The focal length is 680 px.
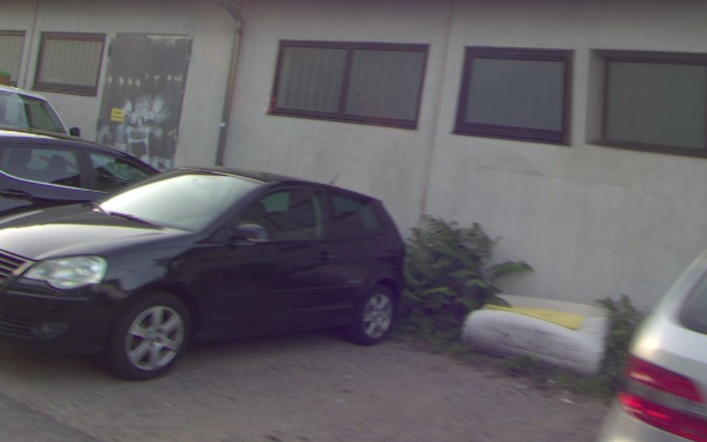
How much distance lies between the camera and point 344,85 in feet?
29.5

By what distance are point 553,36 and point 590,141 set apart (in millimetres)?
1244

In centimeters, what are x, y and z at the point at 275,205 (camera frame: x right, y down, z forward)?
(-62, -13, 569)

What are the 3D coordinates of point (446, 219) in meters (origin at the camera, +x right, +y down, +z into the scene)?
(1.10, -0.01, 7.98)

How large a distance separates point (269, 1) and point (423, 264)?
15.0 ft

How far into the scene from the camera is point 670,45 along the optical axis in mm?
6464

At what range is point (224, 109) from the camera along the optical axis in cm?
1022

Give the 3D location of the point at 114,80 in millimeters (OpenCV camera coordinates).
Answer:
(-3844, -2232, 11767)

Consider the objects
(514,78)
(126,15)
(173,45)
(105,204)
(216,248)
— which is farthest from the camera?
(126,15)

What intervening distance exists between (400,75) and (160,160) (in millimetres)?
4428

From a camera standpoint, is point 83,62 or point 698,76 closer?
point 698,76

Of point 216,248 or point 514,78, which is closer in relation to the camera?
point 216,248

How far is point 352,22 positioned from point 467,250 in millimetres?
3337

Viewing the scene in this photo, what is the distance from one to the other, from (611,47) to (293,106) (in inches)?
174

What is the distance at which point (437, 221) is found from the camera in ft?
26.4

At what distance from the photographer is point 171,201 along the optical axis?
222 inches

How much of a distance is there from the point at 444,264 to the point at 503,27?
273 centimetres

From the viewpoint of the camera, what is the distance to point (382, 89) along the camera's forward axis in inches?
341

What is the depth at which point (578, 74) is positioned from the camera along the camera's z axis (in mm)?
7091

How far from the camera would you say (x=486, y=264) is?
7.62 m

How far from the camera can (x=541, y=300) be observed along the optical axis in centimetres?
712

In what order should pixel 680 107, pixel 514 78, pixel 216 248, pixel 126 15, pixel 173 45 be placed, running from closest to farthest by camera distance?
pixel 216 248 < pixel 680 107 < pixel 514 78 < pixel 173 45 < pixel 126 15

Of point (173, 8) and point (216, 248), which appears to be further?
point (173, 8)
